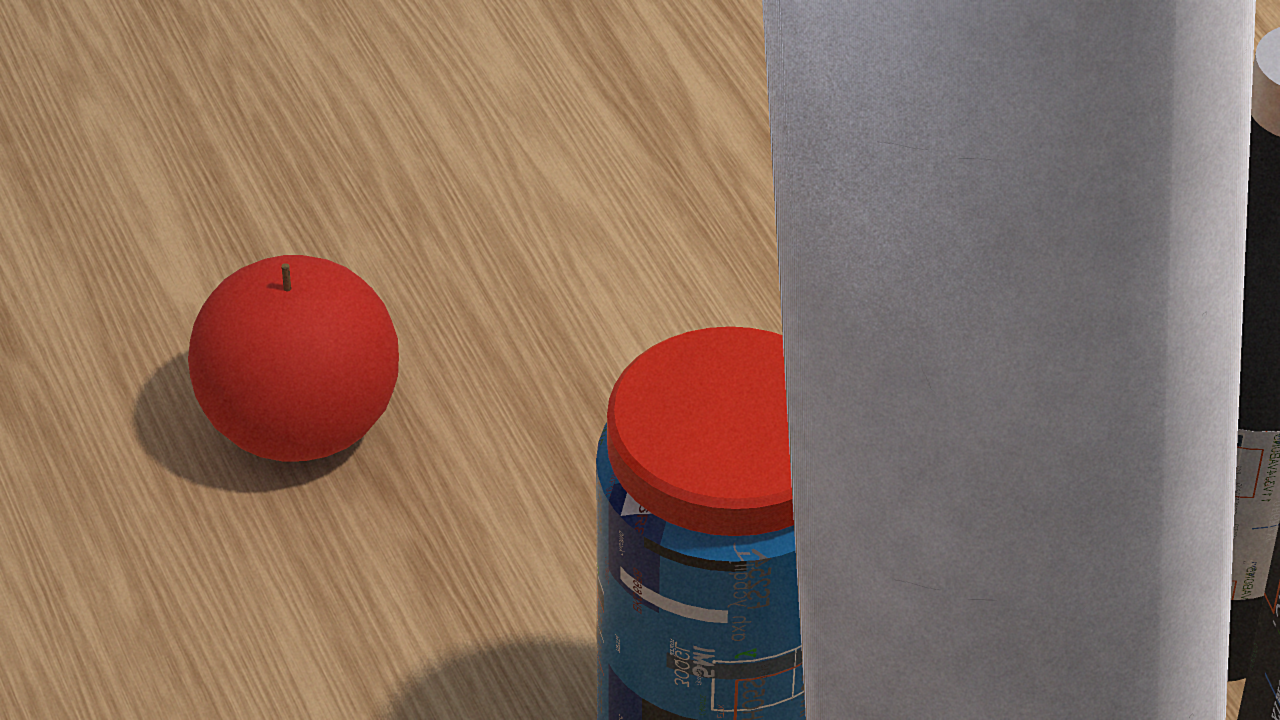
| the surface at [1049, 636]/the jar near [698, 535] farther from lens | The jar near [698, 535]. |
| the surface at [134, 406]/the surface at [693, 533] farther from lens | The surface at [134, 406]. |
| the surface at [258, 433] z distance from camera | 108.6 centimeters. |
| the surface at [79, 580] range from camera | 108.1 centimeters. |
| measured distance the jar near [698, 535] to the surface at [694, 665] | 5.1 centimeters. |
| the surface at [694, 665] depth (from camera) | 94.7 centimeters. |
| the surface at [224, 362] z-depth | 108.0 centimeters. |
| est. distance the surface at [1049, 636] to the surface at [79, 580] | 63.3 centimeters. |
